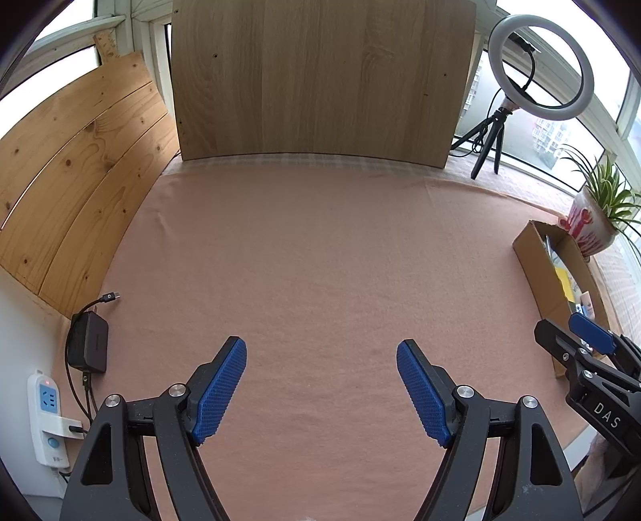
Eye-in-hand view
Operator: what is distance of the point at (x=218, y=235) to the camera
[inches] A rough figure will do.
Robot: Depth: 12 in.
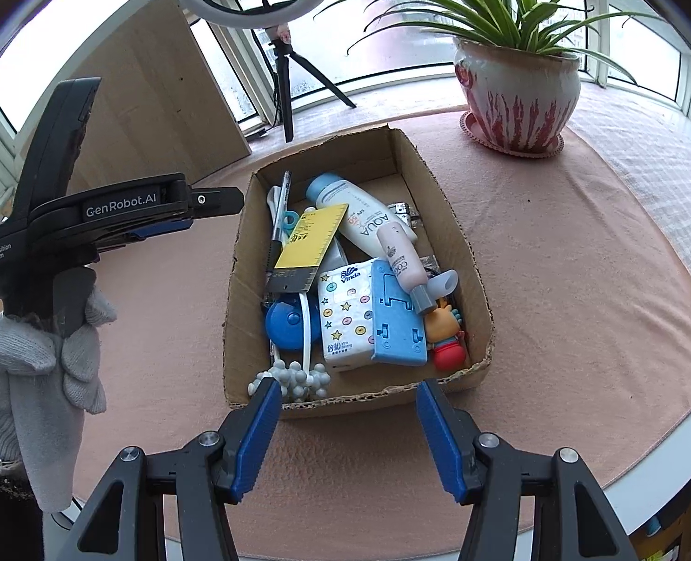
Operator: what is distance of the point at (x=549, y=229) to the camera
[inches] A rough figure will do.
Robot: Depth: 9 in.
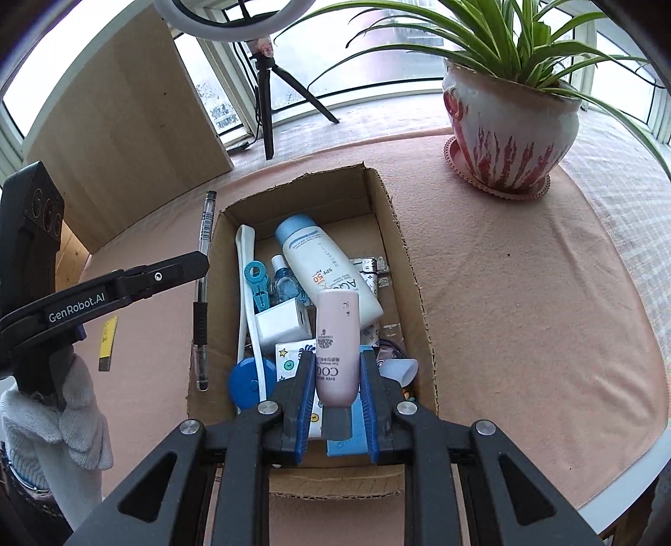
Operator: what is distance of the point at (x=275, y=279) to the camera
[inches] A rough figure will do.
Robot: Depth: 10 in.
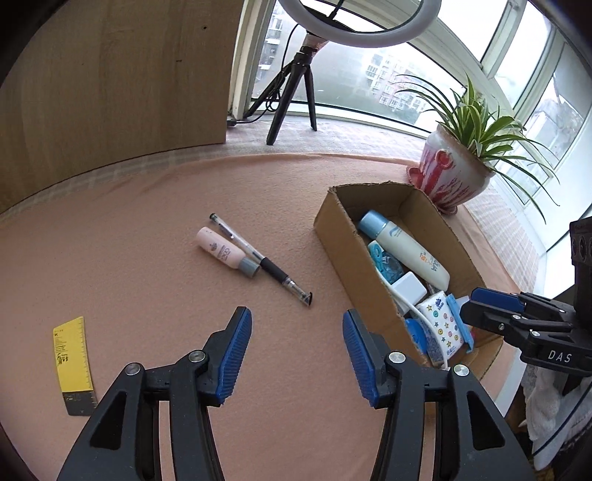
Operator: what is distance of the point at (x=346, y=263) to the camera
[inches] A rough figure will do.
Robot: Depth: 9 in.
